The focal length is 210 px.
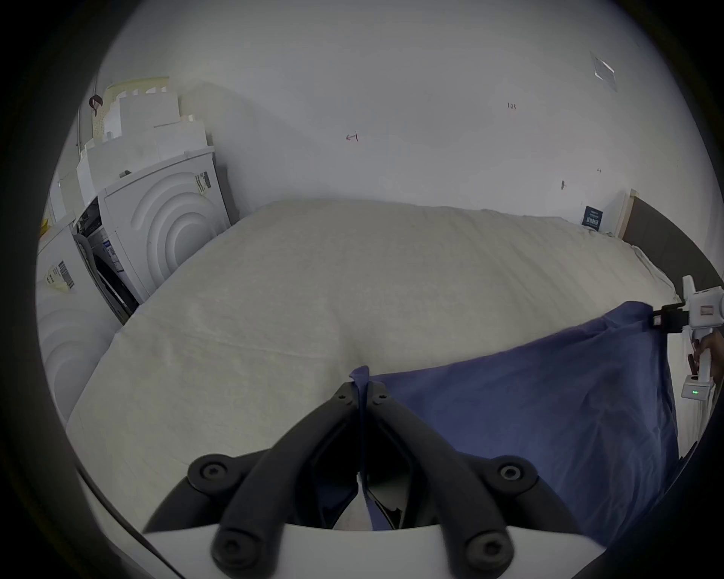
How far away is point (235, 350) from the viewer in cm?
26.3

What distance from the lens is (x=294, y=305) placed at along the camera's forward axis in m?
0.330

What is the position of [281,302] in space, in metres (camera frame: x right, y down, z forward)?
(-0.133, 0.020, 0.337)

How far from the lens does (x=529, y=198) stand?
70.9 centimetres

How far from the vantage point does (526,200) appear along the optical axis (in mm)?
721

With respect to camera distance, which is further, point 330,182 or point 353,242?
point 330,182

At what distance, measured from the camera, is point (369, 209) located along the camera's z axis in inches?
27.36

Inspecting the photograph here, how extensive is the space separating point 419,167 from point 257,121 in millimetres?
719

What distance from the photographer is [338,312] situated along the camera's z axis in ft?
1.034

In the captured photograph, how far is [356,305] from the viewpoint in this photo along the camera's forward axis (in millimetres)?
324

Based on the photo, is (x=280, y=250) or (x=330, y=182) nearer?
(x=280, y=250)

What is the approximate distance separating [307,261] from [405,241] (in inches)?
8.96

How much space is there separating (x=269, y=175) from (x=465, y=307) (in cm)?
94.4

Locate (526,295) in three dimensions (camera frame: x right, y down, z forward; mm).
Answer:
(303, 10, 321)

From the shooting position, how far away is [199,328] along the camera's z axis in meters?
0.293

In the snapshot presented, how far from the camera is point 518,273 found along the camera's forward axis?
1.236 ft

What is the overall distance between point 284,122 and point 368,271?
30.56 inches

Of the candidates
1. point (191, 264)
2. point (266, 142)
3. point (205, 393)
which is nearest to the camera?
point (205, 393)

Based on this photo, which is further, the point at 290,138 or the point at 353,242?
the point at 290,138

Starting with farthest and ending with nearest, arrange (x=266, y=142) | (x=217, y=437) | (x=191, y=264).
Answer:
1. (x=266, y=142)
2. (x=191, y=264)
3. (x=217, y=437)

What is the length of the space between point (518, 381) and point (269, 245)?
1.864ft

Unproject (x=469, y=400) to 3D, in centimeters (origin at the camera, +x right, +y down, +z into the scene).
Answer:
(11.5, 11.9, 19.2)
